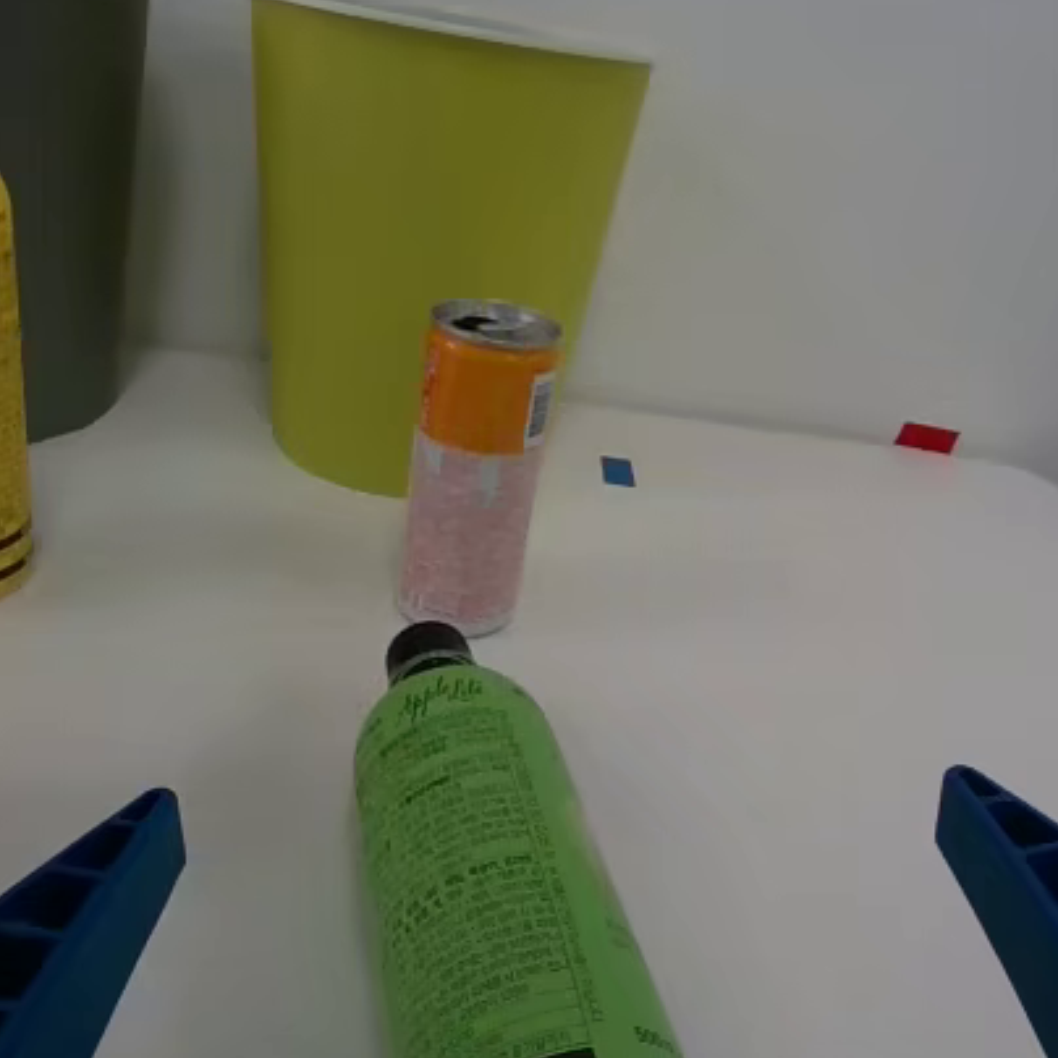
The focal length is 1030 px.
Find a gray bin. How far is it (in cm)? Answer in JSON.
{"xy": [43, 166], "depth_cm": 46.2}
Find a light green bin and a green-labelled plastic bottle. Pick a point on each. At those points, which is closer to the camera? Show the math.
Light green bin: at (433, 237), depth: about 46.8 cm
Green-labelled plastic bottle: at (514, 957), depth: about 22.6 cm
Comparison: 22.6 < 46.8
Answer: green-labelled plastic bottle
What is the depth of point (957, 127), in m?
0.632
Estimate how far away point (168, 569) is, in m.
0.448
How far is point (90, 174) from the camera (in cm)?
48.8
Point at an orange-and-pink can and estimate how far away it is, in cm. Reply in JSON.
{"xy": [477, 467], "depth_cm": 39.8}
